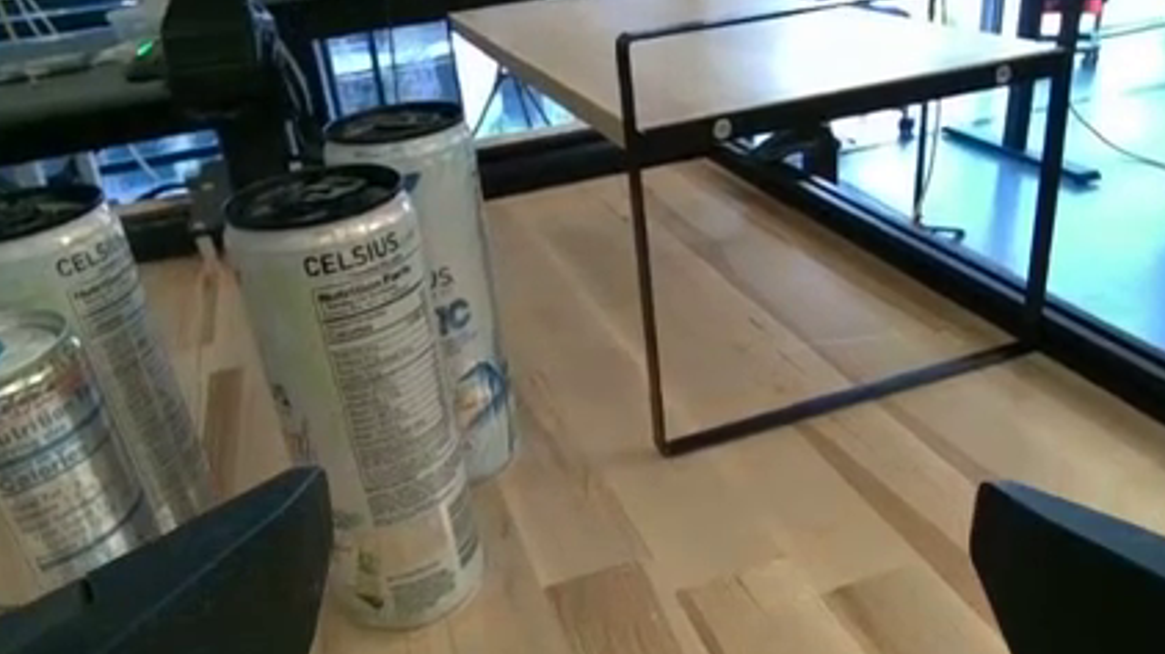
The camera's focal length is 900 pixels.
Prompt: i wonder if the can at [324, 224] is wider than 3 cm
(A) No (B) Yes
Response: (B) Yes

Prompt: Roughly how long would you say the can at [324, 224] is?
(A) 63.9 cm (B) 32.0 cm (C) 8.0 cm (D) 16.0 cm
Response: (D) 16.0 cm

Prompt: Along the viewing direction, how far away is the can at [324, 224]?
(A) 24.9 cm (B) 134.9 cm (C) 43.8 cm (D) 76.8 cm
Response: (A) 24.9 cm

